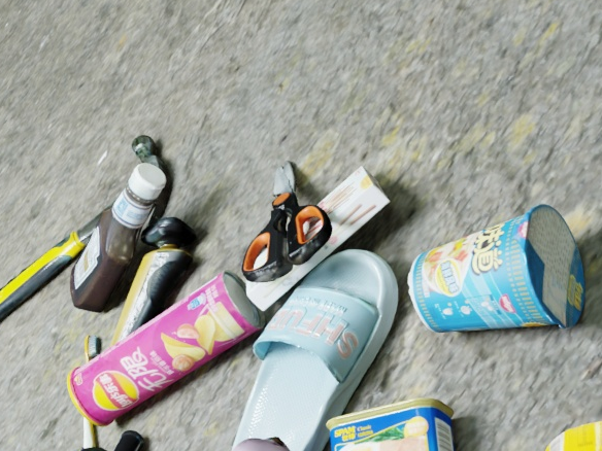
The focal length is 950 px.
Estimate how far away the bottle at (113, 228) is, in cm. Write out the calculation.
Edges: (156, 165), (78, 308)
Actual size across the line of sight ≈ 18.2 cm
Size in pixels = √((156 − 78)² + (308 − 165)²) = 163 px
Distance = focal length × actual size / size in pixels = 950 × 18.2 / 163 = 106.1 cm
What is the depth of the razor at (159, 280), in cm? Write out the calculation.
Edges: (164, 216), (126, 337)
Actual size across the line of sight ≈ 14.0 cm
Size in pixels = √((164 − 126)² + (337 − 216)²) = 127 px
Distance = focal length × actual size / size in pixels = 950 × 14.0 / 127 = 104.7 cm
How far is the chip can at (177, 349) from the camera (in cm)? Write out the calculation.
Edges: (74, 404), (247, 295)
Actual size across the line of sight ≈ 21.0 cm
Size in pixels = √((247 − 74)² + (404 − 295)²) = 204 px
Distance = focal length × actual size / size in pixels = 950 × 21.0 / 204 = 97.8 cm
